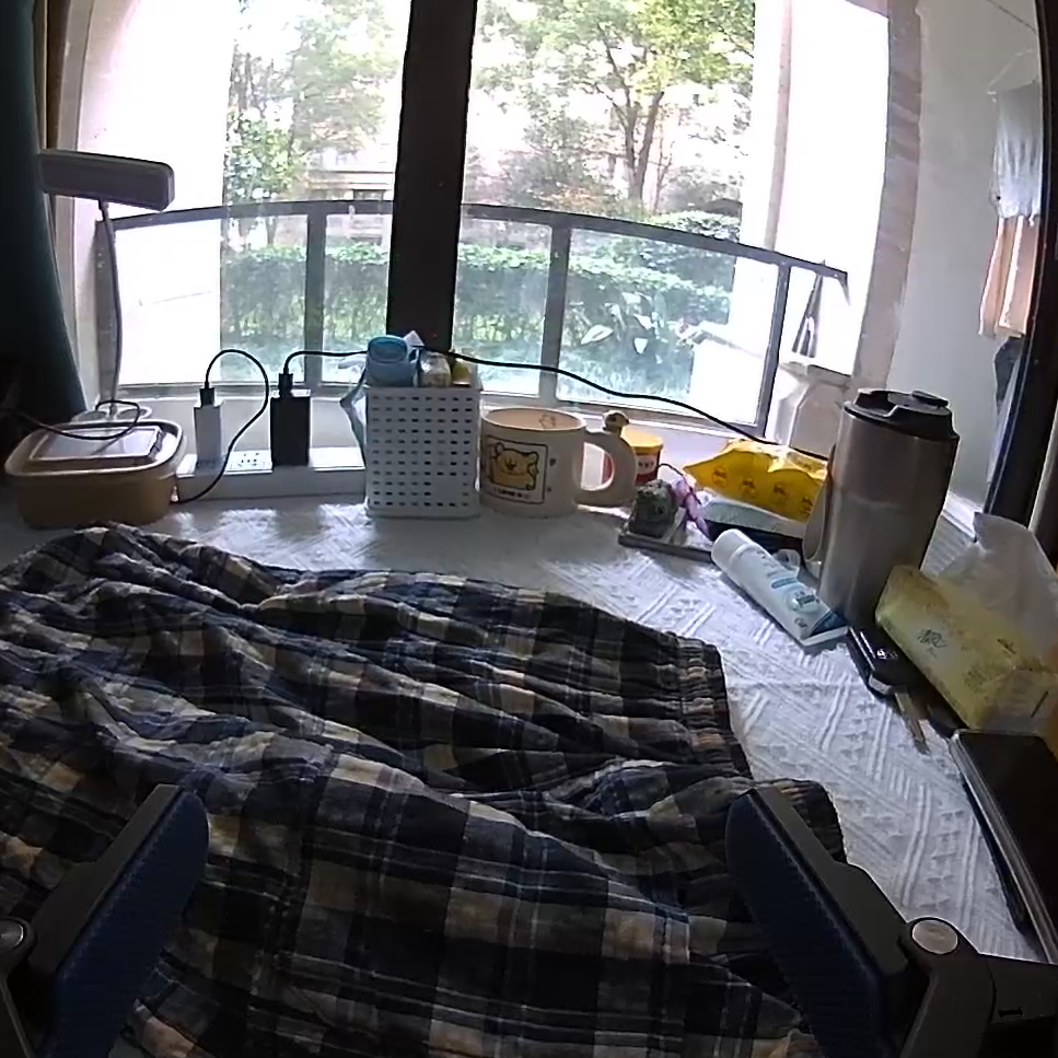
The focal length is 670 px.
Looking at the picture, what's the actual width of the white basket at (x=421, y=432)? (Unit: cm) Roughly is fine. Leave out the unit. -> 9
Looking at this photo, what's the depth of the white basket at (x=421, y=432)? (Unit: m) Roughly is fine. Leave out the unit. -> 0.53
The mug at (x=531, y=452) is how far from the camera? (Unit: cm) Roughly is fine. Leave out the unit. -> 56
